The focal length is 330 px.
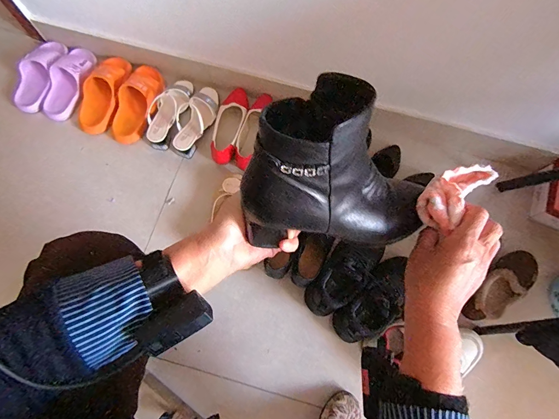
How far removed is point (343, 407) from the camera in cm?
72.4

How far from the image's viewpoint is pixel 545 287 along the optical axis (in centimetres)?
86.7

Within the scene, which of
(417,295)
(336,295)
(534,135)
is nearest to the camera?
(417,295)

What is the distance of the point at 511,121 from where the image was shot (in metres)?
0.883

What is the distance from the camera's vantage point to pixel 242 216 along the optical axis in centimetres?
34.8

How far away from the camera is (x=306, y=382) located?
0.769 m

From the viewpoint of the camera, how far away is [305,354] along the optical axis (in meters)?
0.792

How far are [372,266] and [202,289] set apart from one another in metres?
0.495

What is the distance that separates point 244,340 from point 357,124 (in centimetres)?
68.4

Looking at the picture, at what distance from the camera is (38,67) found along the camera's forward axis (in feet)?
3.105

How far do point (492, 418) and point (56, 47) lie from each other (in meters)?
1.562

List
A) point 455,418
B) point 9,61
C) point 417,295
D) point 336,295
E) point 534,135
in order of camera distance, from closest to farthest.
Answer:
point 455,418 → point 417,295 → point 336,295 → point 534,135 → point 9,61

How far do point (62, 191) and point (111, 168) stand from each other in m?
0.156

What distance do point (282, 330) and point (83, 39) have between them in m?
1.061

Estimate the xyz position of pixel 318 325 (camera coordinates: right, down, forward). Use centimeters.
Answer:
(9.6, 28.7, 81.0)

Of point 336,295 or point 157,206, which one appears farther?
point 157,206

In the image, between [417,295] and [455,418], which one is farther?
[417,295]

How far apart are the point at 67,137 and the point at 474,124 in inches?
46.07

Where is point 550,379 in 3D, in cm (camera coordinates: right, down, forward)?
(62.2, 39.2, 75.4)

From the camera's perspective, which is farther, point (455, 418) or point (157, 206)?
point (157, 206)

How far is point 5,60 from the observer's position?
1.081 metres

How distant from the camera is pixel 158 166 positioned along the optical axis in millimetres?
936

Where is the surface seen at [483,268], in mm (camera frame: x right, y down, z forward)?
(213, 62, 344)
